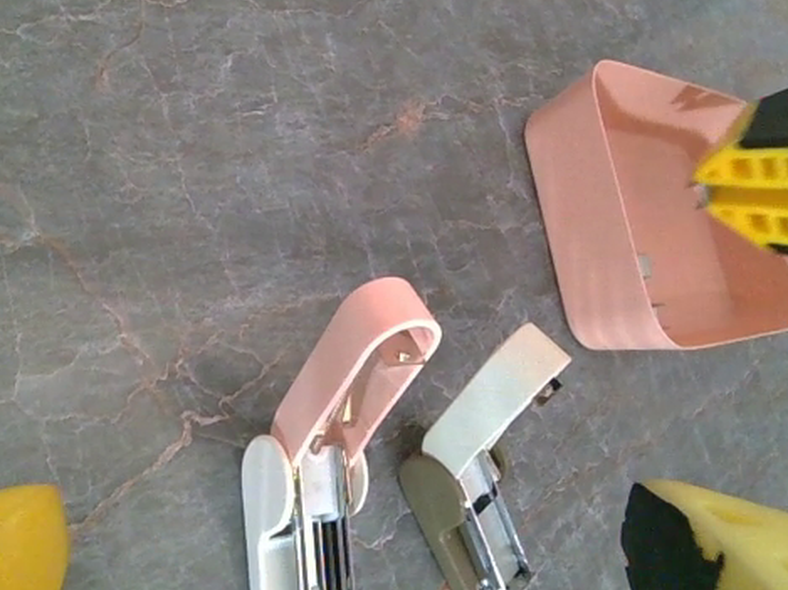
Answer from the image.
Question: L/R offset to the tray at (612, 222) from the tips? In centimetres, please.
Answer: 11.1 cm to the right

Question: teleop check: sideways distance from claw to the stapler at (316, 491)? In centimetres, please.
Answer: 0.7 cm to the left

Question: How far is the tray at (612, 222) in front of your fingers, counting only the gripper's forward direction? In centimetres, please.
Answer: roughly 18.8 cm

Question: By how much should the gripper move forward to bring its tips level with the stapler at (316, 491)? In centimetres, please.
Answer: roughly 6.7 cm

